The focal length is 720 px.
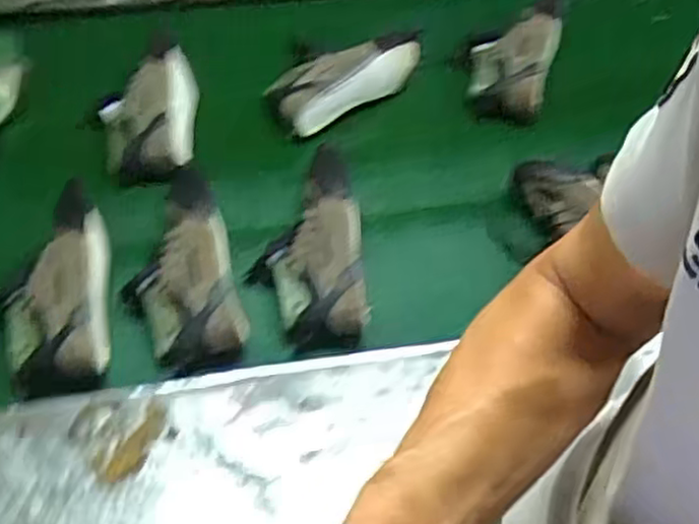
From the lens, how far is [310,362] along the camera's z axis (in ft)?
2.914

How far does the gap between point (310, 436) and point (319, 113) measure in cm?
52.8

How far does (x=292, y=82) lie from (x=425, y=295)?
40.0cm

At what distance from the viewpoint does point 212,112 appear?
1087mm

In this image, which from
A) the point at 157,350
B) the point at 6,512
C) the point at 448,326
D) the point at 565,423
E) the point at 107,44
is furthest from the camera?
the point at 107,44

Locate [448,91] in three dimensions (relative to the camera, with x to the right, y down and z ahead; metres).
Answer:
(0.162, -0.279, 1.195)

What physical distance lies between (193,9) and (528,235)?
69.8 cm

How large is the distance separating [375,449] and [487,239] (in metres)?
0.374

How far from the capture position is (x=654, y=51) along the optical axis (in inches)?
55.26

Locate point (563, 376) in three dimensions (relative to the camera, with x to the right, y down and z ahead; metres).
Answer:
(0.122, 0.065, 0.419)

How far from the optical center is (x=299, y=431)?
0.852 metres

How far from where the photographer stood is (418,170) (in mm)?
1188

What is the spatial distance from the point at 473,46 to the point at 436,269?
39.9 centimetres

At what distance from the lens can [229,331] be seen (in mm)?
909

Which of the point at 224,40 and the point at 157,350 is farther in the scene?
the point at 224,40

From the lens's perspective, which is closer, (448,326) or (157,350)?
(157,350)

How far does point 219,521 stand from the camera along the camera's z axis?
0.791 meters

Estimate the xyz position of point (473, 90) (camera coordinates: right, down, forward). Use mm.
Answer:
(204, -281, 1198)

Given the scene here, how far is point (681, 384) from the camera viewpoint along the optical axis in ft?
1.035

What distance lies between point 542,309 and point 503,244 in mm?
654

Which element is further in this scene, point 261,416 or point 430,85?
point 430,85

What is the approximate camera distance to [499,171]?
122.4 centimetres

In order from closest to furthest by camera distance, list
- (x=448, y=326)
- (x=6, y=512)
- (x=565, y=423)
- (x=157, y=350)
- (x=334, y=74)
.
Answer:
(x=565, y=423), (x=6, y=512), (x=157, y=350), (x=448, y=326), (x=334, y=74)
